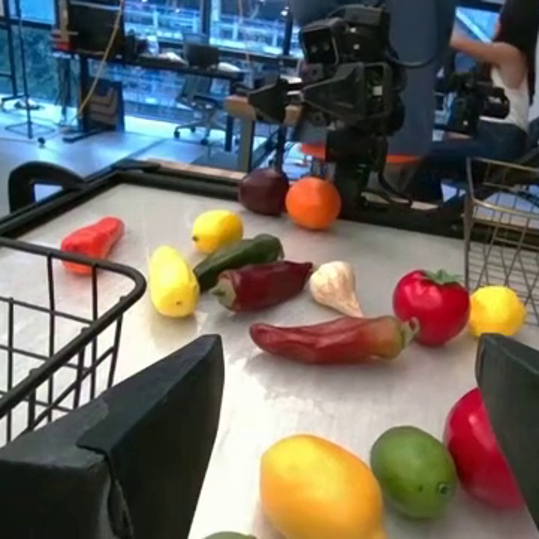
The displacement taking the red tomato at [431, 298] to the orange fruit at [312, 202], expressed in the camera's left/right, up/down and forward/back, is 10.2 cm to the left, 11.8 cm up and 23.0 cm forward.
If the red tomato at [431, 298] were picked up and set down at the long red pepper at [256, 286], it would have traveled across the image to the left.
the depth move for the orange fruit at [312, 202] to reach the long red pepper, relative to the camera, is closer
Vertical direction in the photo, the orange fruit at [312, 202] to the long red pepper: down.
